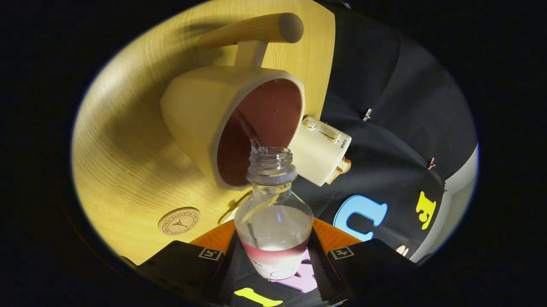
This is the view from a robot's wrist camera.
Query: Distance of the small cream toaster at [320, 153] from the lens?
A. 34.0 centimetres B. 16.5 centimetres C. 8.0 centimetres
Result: A.
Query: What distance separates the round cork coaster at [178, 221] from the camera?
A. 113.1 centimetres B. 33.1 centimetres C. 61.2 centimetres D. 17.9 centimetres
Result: D.
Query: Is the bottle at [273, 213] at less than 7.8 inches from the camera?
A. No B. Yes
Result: B.
